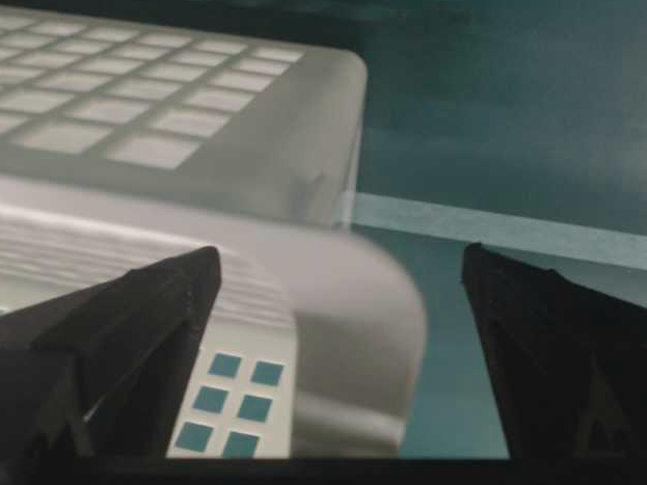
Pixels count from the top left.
Where along the depth axis is the spot at pixel (x=467, y=451), counting from the camera?
A) 265 mm
B) 140 mm
Answer: A
From the camera, how far is the spot at pixel (x=484, y=74)?
A) 190 mm
B) 340 mm
Answer: A
Depth to the spot at pixel (x=452, y=225), please.
A) 1026 mm
B) 610 mm
C) 363 mm
D) 216 mm
Answer: D
Say how far the spot at pixel (x=374, y=162) is from the spot at pixel (x=460, y=300).
A) 97 mm
B) 164 mm
C) 58 mm
Answer: C
Looking at this photo, what's the depth of the spot at pixel (x=460, y=300)?
A) 440 mm
B) 120 mm
C) 230 mm
D) 845 mm
Answer: C
